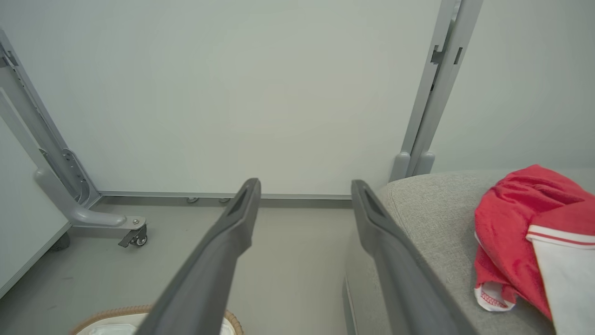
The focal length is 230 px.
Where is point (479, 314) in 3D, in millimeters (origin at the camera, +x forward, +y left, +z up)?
(192, -161, -129)

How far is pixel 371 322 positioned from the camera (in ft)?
0.98

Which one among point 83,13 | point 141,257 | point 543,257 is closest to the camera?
point 543,257

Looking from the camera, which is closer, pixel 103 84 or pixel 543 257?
pixel 543 257

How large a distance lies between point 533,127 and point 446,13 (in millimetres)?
389

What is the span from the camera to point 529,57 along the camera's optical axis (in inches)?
18.65

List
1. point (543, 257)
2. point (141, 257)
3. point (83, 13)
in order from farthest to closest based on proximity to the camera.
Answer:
point (141, 257) → point (83, 13) → point (543, 257)

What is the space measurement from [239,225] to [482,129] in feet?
2.33

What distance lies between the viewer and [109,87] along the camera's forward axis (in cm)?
53.7

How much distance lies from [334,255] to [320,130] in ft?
1.12

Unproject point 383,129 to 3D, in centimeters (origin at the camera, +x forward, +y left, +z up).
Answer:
(58.5, -22.3, 9.7)

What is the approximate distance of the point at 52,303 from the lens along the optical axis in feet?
1.68

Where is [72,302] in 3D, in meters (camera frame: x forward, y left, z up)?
(0.516, 0.539, -0.326)

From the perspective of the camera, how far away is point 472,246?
0.24m

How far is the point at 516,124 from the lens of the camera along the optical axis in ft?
1.84

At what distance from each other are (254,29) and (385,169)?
48.4 centimetres

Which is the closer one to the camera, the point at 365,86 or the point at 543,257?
the point at 543,257

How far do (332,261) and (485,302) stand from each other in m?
0.44

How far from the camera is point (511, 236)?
7.86 inches

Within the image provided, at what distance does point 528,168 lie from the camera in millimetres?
274

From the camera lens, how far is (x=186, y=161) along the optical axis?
654 mm

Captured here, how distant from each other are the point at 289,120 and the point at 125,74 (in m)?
0.40
